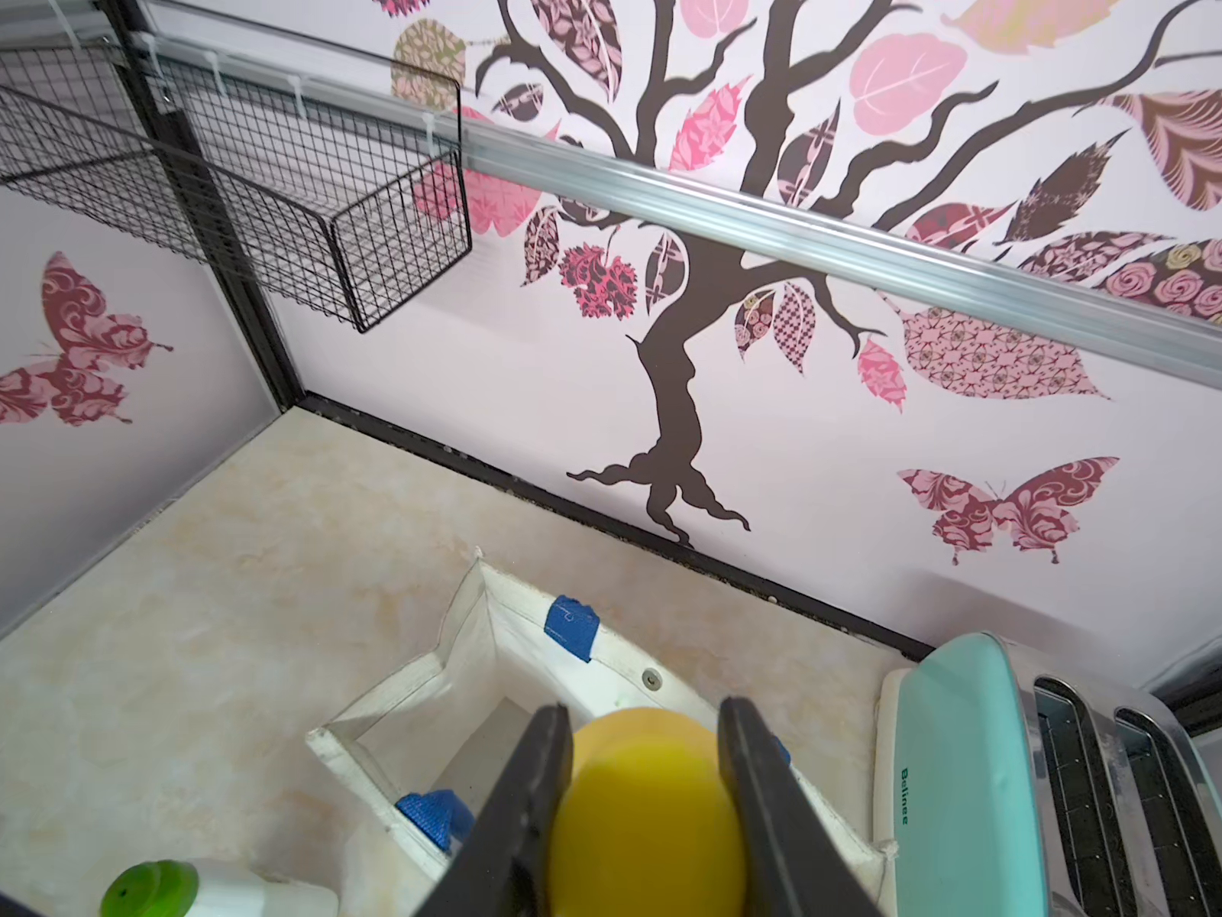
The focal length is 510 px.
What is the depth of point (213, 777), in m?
0.461
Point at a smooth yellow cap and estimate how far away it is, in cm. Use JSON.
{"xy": [647, 851], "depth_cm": 7.2}
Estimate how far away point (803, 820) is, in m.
0.065
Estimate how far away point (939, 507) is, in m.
0.553
